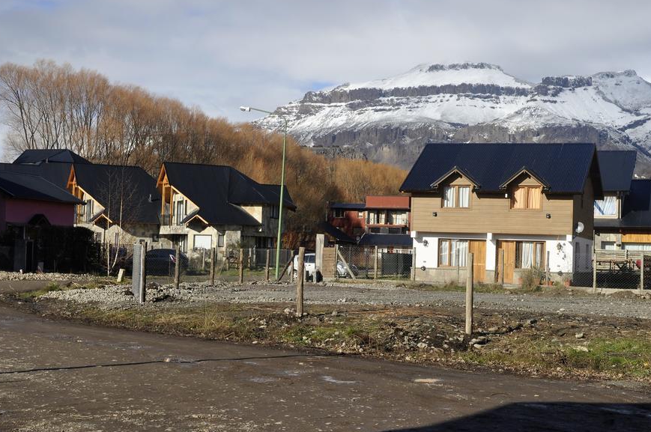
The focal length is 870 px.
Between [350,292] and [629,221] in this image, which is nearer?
[350,292]

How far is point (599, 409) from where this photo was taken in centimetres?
1162

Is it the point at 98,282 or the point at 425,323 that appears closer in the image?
the point at 425,323

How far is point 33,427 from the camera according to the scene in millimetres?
9827

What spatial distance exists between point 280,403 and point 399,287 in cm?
2725

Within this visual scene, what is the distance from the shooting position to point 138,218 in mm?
74130

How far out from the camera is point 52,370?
13.9m

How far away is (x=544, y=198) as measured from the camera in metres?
47.1

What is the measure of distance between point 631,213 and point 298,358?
50.3 m

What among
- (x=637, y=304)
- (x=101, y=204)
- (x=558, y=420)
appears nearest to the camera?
(x=558, y=420)

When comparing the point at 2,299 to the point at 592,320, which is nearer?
the point at 592,320

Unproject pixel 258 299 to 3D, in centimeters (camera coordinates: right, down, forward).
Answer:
(-207, 260, 2716)

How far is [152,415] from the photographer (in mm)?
10555

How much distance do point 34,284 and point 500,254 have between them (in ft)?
79.4

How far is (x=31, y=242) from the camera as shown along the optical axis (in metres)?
47.5

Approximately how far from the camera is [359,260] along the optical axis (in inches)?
2144

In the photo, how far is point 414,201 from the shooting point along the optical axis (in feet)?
163

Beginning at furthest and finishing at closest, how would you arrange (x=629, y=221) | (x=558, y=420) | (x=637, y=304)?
(x=629, y=221)
(x=637, y=304)
(x=558, y=420)

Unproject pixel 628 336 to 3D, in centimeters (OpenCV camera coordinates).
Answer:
(629, 250, 1794)

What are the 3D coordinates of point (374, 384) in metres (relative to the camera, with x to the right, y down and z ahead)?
(0.74, 2.55, 13.23)

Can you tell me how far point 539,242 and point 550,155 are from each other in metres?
5.95

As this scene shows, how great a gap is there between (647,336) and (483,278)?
28.8 m

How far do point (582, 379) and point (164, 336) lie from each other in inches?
373
